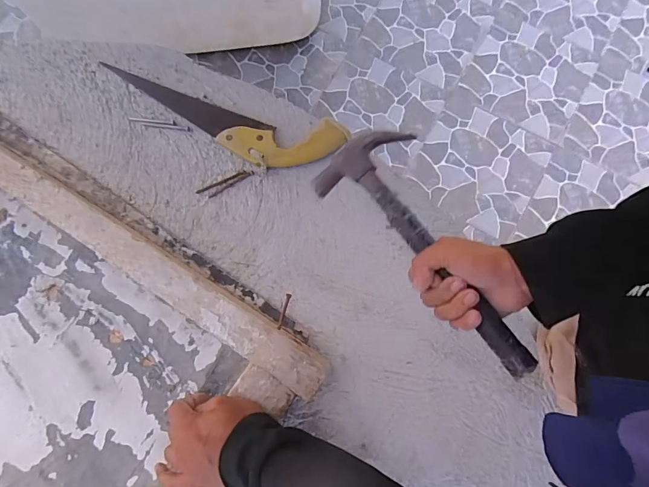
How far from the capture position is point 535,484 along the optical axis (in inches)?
19.21

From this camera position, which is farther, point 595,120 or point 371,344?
point 595,120

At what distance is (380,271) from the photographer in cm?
54.7

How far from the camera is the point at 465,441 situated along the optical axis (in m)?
0.499

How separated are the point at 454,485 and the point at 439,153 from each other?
1.087 m

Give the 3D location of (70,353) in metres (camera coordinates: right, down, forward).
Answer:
(-0.321, 0.139, 0.501)

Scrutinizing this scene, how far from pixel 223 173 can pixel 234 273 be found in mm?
151

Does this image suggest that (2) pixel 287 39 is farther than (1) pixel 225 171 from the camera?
Yes

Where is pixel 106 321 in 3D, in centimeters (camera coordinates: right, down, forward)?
(-28.4, 10.2, 51.5)

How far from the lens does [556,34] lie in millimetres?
1435

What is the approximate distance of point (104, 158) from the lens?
589 millimetres

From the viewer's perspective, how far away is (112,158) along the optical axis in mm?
589

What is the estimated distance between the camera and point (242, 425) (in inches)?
16.38

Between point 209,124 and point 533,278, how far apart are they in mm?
477

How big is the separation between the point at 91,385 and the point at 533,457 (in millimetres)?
557

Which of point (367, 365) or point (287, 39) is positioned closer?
point (367, 365)

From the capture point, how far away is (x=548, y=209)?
129.1cm

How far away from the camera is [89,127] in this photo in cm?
59.9

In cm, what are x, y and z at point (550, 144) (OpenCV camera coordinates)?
(77.1, -34.0, 135.5)

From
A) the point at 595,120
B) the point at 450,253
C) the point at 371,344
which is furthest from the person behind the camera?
the point at 595,120

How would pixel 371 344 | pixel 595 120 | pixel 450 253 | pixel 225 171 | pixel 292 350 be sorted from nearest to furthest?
pixel 450 253 < pixel 292 350 < pixel 371 344 < pixel 225 171 < pixel 595 120

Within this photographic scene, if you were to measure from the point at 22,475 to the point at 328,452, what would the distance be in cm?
38.1

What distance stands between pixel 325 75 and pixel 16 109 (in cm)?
103.7
